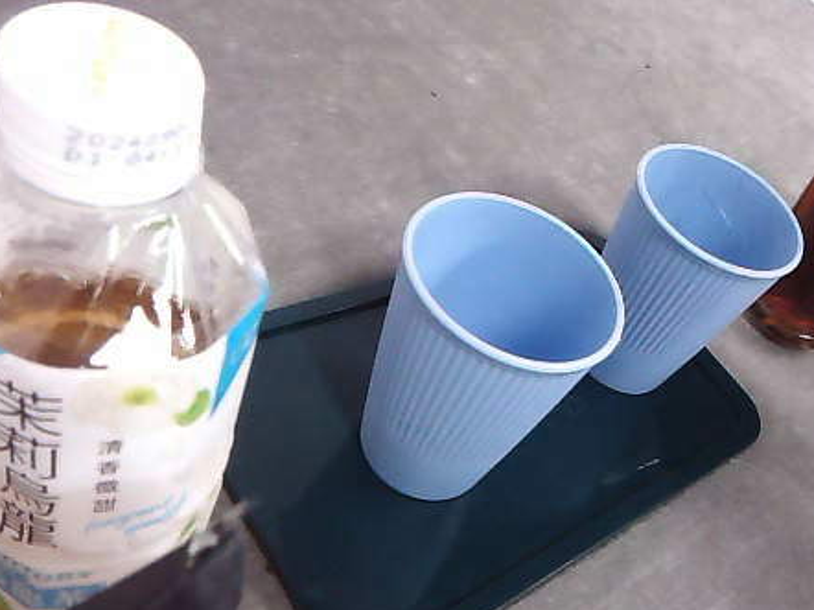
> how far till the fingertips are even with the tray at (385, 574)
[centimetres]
Looks like 16.3 centimetres.
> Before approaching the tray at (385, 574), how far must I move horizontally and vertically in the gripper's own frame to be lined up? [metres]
Move the gripper 0.057 metres left and 0.124 metres down.
